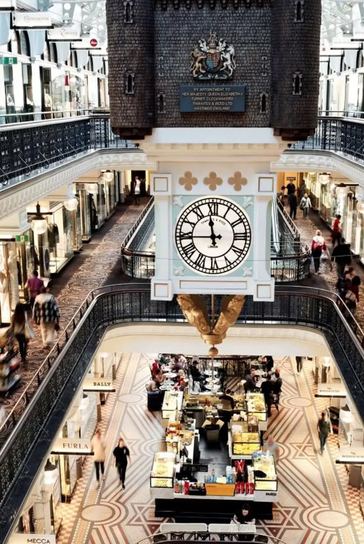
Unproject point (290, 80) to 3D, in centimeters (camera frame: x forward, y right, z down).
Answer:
(1141, 157, -274)

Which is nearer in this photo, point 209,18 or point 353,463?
point 209,18

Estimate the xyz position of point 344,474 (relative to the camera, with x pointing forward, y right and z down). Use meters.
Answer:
(20.67, 4.46, 5.55)

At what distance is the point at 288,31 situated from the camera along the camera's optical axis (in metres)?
11.4

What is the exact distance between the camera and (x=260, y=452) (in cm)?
1978

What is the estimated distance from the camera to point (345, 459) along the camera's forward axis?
45.9ft

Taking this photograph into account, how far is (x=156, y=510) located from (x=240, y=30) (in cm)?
1165

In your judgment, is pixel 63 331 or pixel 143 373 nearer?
pixel 63 331

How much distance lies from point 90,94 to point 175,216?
94.8 feet

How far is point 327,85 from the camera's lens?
137 feet

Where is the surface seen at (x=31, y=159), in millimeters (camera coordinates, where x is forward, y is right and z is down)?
(15492, -2954, -2191)

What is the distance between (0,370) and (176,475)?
864cm

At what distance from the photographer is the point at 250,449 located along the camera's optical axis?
2090 centimetres

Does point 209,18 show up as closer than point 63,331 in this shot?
Yes

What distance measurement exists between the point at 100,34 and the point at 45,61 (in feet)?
45.9

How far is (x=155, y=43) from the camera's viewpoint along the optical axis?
38.5 feet

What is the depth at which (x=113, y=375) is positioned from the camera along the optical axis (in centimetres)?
2850

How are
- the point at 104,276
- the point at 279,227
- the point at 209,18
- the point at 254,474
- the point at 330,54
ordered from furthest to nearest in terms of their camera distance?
the point at 330,54
the point at 279,227
the point at 104,276
the point at 254,474
the point at 209,18

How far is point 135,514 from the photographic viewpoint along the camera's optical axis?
60.6 ft

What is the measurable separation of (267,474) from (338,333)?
4078mm

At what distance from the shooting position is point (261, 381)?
1063 inches

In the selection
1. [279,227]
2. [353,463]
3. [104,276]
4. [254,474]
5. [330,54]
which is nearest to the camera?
[353,463]

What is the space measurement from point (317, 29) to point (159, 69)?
7.78ft
